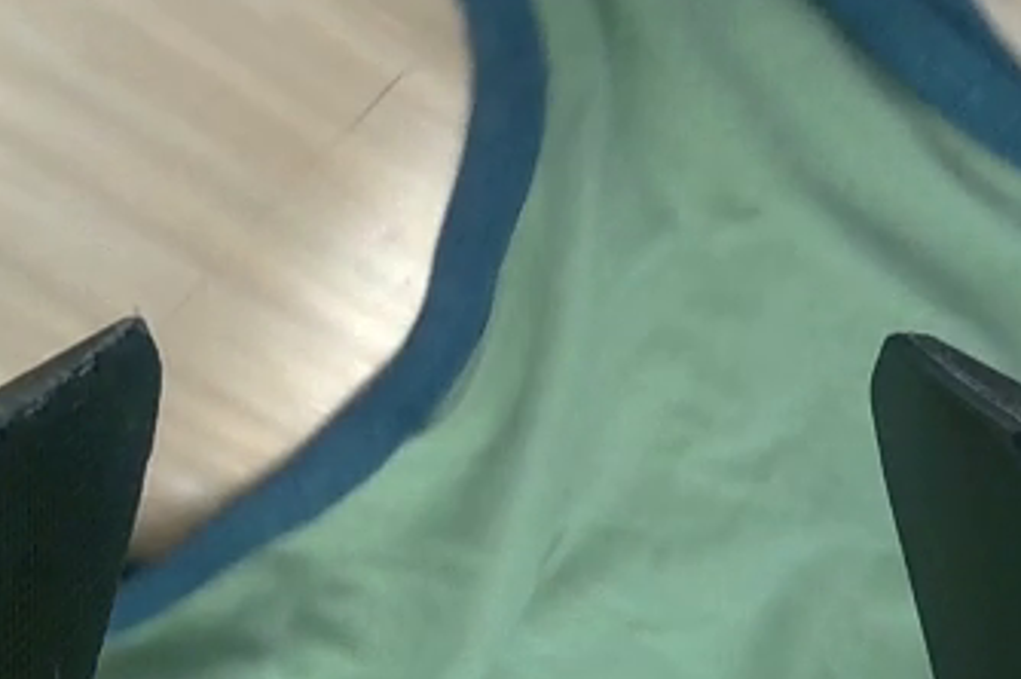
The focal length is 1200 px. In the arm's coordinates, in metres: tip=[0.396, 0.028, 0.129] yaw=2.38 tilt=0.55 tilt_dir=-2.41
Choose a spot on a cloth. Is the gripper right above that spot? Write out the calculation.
Cloth: at (560, 643)
Going straight down, the gripper lands at: (507, 120)
Offset right in the image: about 0.013 m
Offset up in the image: about -0.141 m
Image right, in the arm's axes = (cos(yaw), sin(yaw)) = (cos(2.38), sin(2.38)) = (-0.724, 0.690)
Image up, in the arm's axes = (-sin(yaw), cos(yaw)) = (-0.690, -0.724)
Move = offset right * image right + offset up * image up = 0.013 * (-0.724, 0.690) + (-0.141) * (-0.690, -0.724) = (0.088, 0.111) m
New position = tip + move = (0.396, 0.028) + (0.088, 0.111) = (0.484, 0.139) m
Distance to move = sqrt(0.088^2 + 0.111^2) = 0.142 m
Lined up (within 0.02 m)? 0.142 >= 0.02, so no
